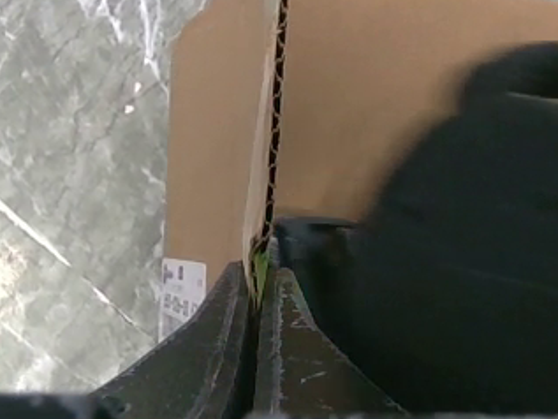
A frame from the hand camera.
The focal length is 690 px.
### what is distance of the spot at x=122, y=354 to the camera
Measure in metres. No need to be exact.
0.31 metres.

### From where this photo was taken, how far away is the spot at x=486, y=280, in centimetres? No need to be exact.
It's roughly 9 centimetres from the lens.

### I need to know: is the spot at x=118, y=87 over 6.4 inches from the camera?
yes

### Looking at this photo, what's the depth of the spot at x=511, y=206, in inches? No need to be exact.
That's 3 inches.

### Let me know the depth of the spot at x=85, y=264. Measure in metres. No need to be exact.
Maybe 0.31 metres.

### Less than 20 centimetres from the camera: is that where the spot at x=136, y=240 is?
no

